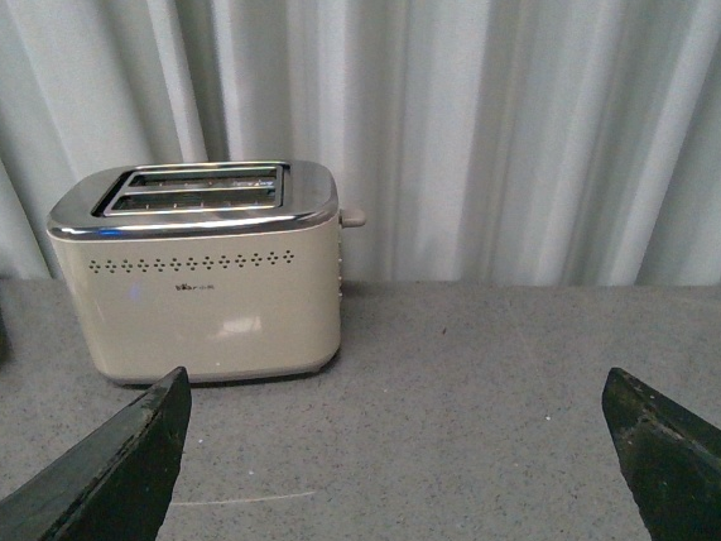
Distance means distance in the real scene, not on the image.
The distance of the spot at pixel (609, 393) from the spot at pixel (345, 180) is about 20.9 inches.
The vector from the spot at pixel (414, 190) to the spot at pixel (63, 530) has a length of 24.2 inches.
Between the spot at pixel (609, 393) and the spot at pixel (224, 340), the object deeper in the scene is the spot at pixel (224, 340).
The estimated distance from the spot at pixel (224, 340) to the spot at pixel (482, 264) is 15.4 inches.
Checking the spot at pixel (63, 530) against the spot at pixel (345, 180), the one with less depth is the spot at pixel (63, 530).
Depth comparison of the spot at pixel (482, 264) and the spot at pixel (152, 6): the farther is the spot at pixel (482, 264).
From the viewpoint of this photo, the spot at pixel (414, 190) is 25.6 inches away.
